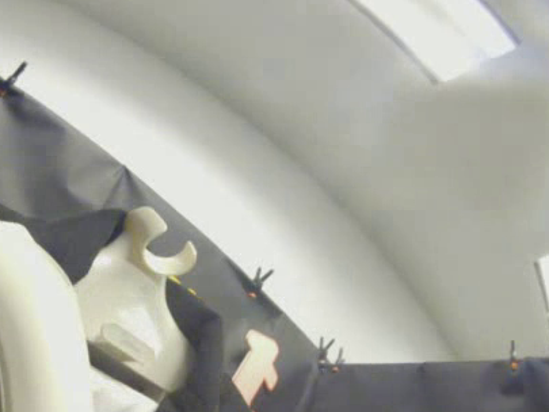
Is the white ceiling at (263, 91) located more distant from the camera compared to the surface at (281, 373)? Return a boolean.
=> true
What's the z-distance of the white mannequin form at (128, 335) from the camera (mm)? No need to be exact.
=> about 258 millimeters
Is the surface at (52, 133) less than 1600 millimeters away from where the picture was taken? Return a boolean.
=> true
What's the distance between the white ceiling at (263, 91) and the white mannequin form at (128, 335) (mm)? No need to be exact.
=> about 1660 millimeters
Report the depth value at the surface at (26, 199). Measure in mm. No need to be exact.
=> about 676 millimeters
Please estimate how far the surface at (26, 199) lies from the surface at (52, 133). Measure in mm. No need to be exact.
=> about 199 millimeters
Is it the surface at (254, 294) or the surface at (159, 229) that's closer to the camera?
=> the surface at (159, 229)
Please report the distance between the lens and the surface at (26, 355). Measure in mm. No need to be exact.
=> about 95 millimeters
